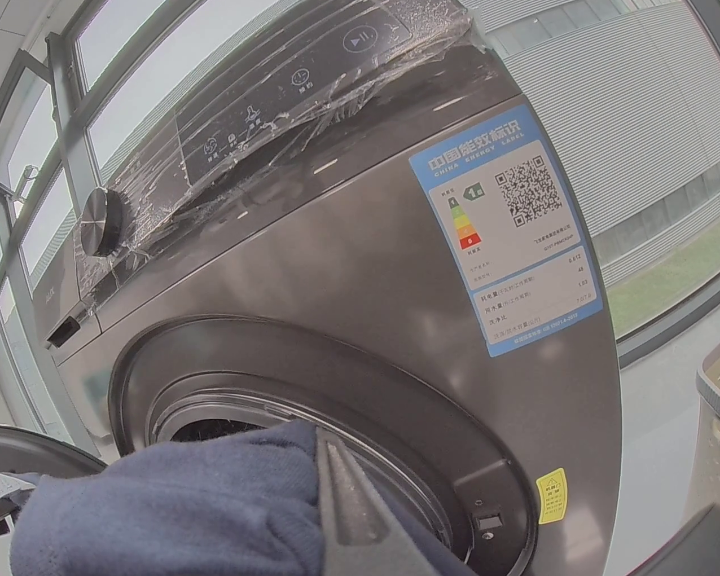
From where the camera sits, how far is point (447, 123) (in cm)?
13.3

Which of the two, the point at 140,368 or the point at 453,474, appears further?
the point at 140,368

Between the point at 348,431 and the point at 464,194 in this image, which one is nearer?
the point at 464,194

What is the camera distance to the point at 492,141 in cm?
13.2

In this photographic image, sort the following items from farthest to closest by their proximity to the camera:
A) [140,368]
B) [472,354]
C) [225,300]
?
[140,368], [225,300], [472,354]

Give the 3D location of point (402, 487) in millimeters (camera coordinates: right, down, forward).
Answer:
(36, 142, 189)

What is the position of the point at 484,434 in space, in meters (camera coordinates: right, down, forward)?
(0.079, 0.089, 0.168)

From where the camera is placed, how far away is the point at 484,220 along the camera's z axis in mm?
140

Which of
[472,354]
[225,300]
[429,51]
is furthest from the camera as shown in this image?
[225,300]

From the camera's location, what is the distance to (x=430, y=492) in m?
0.188

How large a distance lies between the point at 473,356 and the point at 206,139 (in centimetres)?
20.5

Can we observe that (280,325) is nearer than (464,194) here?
No

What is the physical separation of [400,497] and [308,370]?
0.119 m

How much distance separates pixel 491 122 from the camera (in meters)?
0.129

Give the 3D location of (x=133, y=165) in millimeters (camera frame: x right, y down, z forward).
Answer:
(-178, -100, 178)

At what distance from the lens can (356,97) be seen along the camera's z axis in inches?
5.20

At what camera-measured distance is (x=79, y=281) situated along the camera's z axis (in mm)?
216

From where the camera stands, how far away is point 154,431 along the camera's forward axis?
0.252m

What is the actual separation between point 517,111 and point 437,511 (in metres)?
0.259

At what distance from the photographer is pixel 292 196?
15.5 cm

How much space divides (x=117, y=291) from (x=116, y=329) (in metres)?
0.045

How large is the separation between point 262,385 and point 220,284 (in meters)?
0.080

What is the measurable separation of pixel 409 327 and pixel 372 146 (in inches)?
3.82
